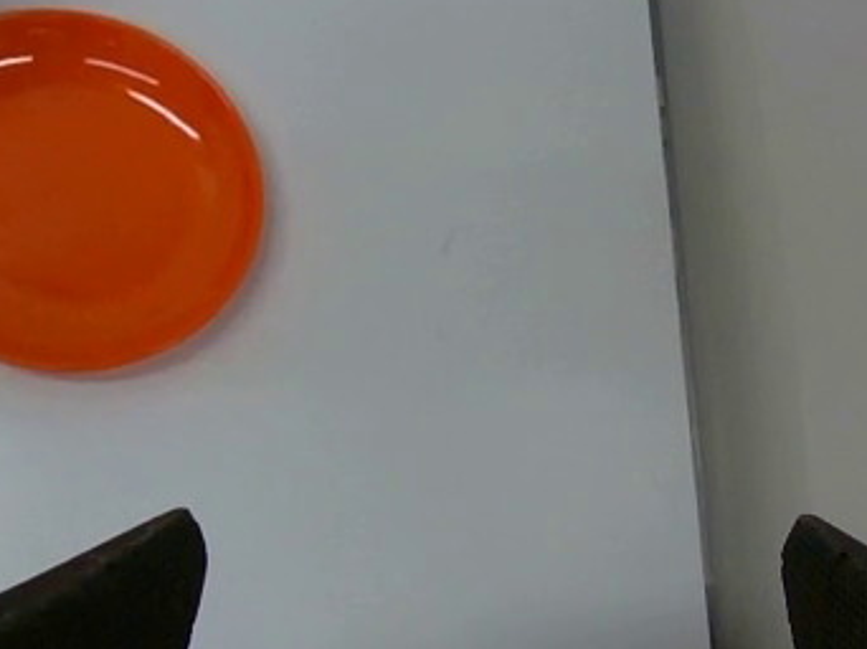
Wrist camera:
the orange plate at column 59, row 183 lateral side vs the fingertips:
Left
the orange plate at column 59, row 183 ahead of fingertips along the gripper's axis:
24.4 cm
